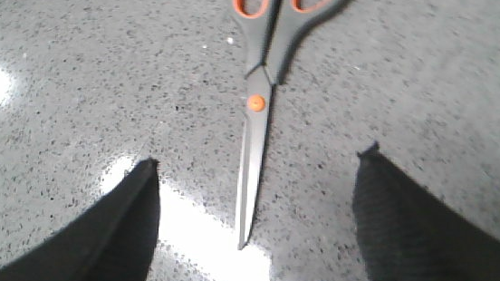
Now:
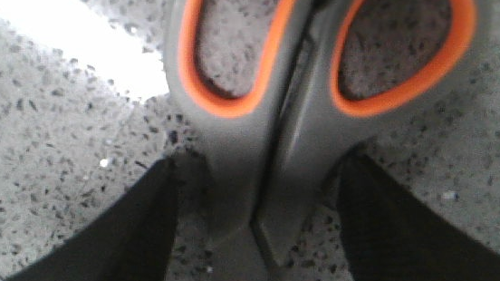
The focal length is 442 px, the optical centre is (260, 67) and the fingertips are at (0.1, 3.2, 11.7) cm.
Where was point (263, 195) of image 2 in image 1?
[267, 50]
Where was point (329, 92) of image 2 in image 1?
[291, 5]
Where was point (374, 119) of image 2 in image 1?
[310, 12]
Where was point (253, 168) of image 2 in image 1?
[262, 37]
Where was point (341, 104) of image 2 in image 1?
[296, 8]
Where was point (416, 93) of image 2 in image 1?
[328, 1]
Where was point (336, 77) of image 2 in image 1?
[295, 0]
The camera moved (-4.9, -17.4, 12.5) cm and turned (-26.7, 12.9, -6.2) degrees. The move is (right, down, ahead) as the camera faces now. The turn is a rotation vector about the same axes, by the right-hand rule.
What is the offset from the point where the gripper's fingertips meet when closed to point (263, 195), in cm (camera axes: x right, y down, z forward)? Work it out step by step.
In image 1: (267, 50)
Lens distortion: small
Corrected for the turn = (267, 50) rotated by (26.7, -12.9, 6.2) degrees = (173, -186)
Disparity in y = -186 - 195 = -381 px
Pixels from centre = -186 - 67 = -253 px
Depth = (focal length * move down - pixels from centre * move ahead) / disparity = (442 * (-17.4) - (-253) * 12.5) / (-381) = (-7690.8 - (-3162.5)) / (-381) = -4528.3 / (-381) = 11.9 cm
Right of the camera = (x - centre x) * depth / focal length = (263 - 260) * 11.9 / 442 = 0.1 cm
Down from the camera = (y - centre y) * depth / focal length = (195 - 67) * 11.9 / 442 = 3.4 cm
Offset = (right, down, depth) - fingertips = (0.1, 3.4, 11.9) - (0.1, 3.2, 11.7) = (0.0, 0.2, 0.2) cm
Between the fingers? yes
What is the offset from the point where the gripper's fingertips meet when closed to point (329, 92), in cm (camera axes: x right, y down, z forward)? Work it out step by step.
In image 1: (291, 5)
Lens distortion: small
Corrected for the turn = (291, 5) rotated by (26.7, -12.9, 6.2) degrees = (206, -242)
Disparity in y = -242 - 92 = -334 px
Pixels from centre = -242 - 67 = -309 px
Depth = (focal length * move down - pixels from centre * move ahead) / disparity = (442 * (-17.4) - (-309) * 12.5) / (-334) = (-7690.8 - (-3862.5)) / (-334) = -3828.3 / (-334) = 11.5 cm
Right of the camera = (x - centre x) * depth / focal length = (329 - 260) * 11.5 / 442 = 1.8 cm
Down from the camera = (y - centre y) * depth / focal length = (92 - 67) * 11.5 / 442 = 0.7 cm
Offset = (right, down, depth) - fingertips = (1.8, 0.7, 11.5) - (0.1, 3.2, 11.7) = (1.7, -2.5, -0.2) cm
Between the fingers? no
